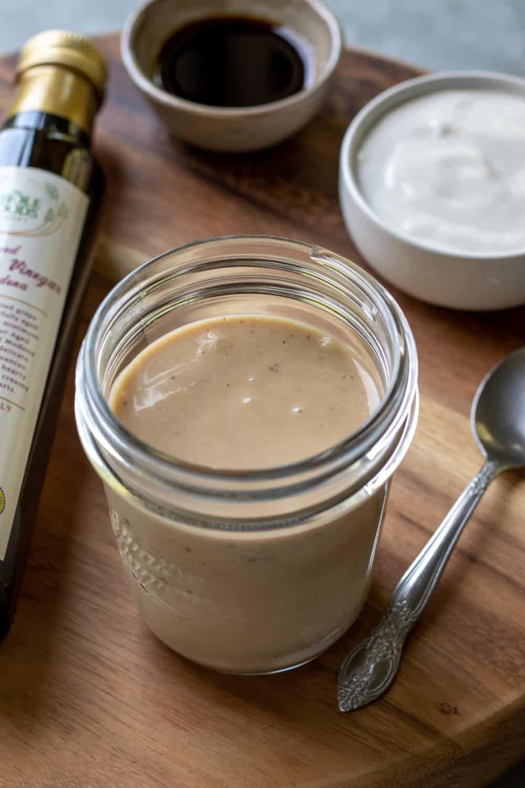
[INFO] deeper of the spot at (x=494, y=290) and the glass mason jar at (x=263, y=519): The spot at (x=494, y=290).
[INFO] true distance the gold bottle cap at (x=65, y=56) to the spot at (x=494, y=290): 16 cm.
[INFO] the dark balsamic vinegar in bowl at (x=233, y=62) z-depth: 52 cm.
